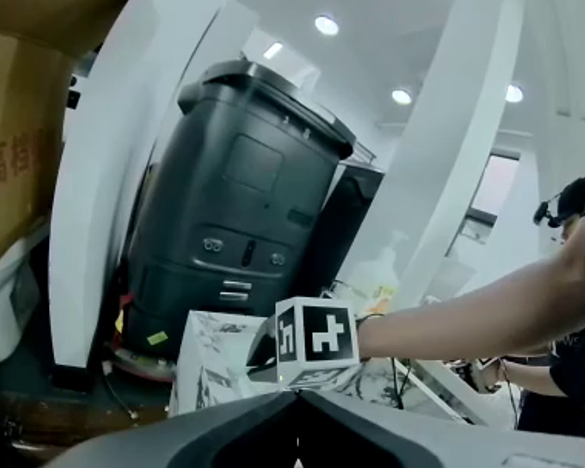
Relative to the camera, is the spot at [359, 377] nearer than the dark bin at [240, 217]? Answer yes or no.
Yes.
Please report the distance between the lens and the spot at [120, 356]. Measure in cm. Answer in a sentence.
The camera is separated from the spot at [120, 356] by 58.5 cm.
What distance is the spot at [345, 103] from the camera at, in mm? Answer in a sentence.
Along the camera's viewing axis, the spot at [345, 103] is 4586 mm out.
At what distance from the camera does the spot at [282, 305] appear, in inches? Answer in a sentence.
The distance from the camera to the spot at [282, 305] is 9.2 in.
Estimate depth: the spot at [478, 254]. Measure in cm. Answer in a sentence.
Measured from the camera, the spot at [478, 254] is 426.5 cm away.
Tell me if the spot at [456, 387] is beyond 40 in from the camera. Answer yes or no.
No.
